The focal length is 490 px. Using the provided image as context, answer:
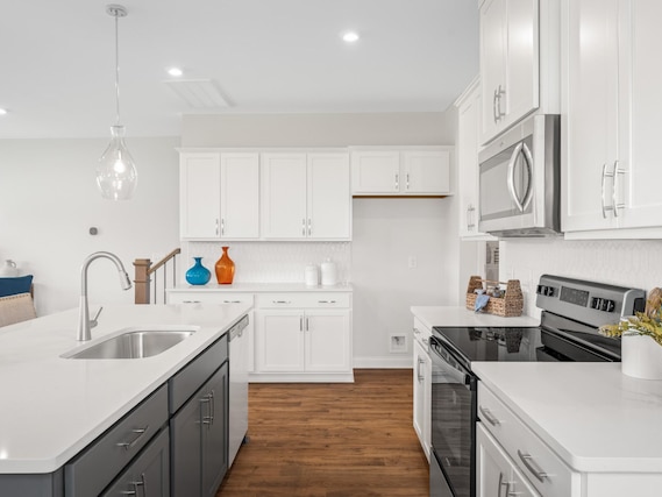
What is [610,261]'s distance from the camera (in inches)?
77.9

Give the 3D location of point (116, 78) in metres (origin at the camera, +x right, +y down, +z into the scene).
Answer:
(-1.61, -1.28, 3.71)

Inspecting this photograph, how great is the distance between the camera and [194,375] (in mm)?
2035

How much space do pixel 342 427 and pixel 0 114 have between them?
4653 mm

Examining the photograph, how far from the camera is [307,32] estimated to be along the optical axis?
3.12 meters

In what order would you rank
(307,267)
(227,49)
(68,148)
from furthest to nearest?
(68,148), (307,267), (227,49)

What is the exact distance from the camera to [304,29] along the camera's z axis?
3.08 m

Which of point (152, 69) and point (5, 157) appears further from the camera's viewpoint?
point (5, 157)

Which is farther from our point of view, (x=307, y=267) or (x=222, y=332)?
(x=307, y=267)

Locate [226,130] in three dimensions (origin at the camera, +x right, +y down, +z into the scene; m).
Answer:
(-1.08, -1.21, 5.06)

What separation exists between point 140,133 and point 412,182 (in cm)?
340

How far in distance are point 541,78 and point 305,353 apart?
3.36 m

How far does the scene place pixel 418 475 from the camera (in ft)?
9.10

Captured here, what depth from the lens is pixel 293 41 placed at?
10.7 ft

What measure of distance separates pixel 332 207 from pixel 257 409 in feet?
6.55

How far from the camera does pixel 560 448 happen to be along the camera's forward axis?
1022mm

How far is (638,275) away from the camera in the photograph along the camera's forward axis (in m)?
1.80

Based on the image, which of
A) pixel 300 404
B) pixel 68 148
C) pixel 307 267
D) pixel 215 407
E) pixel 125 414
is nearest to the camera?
pixel 125 414

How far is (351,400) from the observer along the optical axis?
13.5 feet

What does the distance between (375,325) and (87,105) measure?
358cm

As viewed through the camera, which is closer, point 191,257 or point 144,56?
point 144,56

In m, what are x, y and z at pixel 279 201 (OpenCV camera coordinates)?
(-0.50, -0.46, 4.81)

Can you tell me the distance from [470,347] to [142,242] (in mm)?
5157
